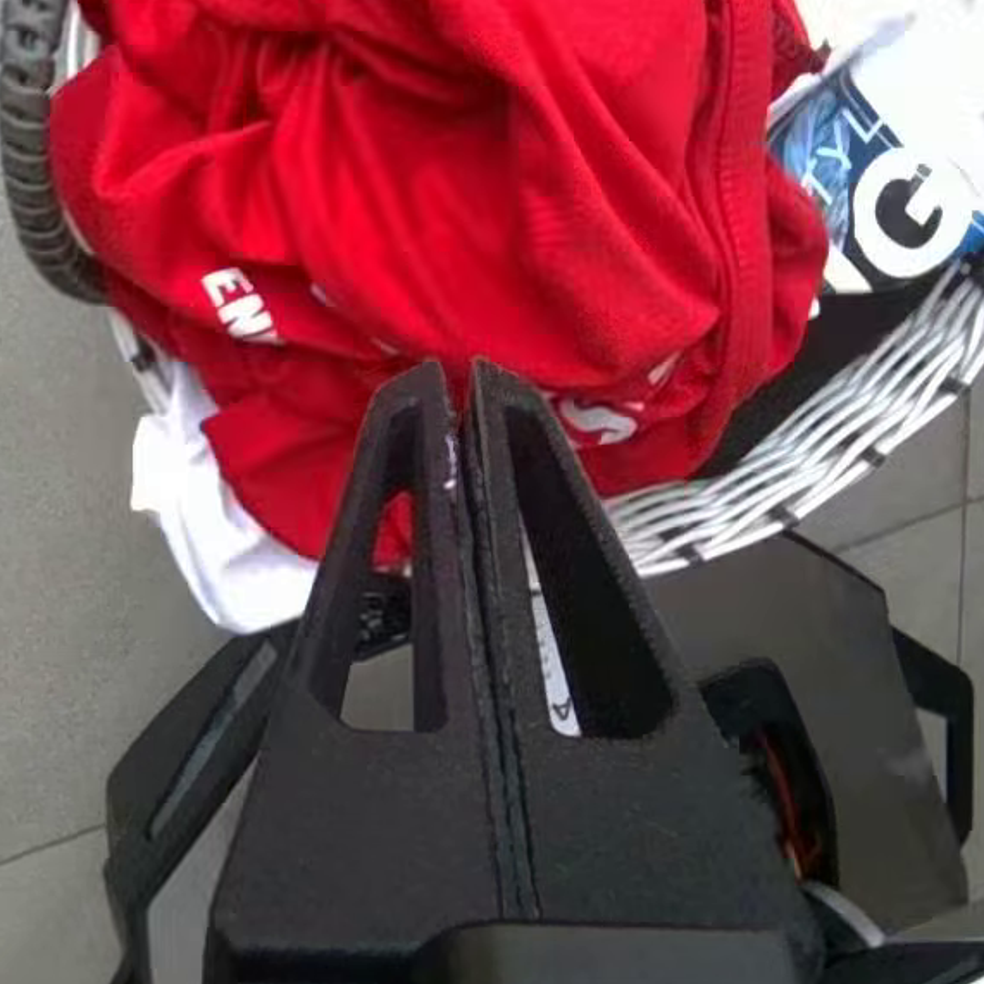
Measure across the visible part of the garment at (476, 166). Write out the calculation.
Physical span ~ 16.9 cm
Edges: (64, 197), (760, 145)
Apparent span = sqrt((760 - 64)**2 + (197 - 145)**2) = 698 px
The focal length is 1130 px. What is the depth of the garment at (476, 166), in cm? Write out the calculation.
Depth = focal length * physical span / apparent span = 1130 * 16.9 / 698 = 27.4 cm
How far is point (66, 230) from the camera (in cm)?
27.7
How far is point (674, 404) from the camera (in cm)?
30.0
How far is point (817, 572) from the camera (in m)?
0.574
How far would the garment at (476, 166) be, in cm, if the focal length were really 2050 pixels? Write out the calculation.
Depth = focal length * physical span / apparent span = 2050 * 16.9 / 698 = 49.6 cm
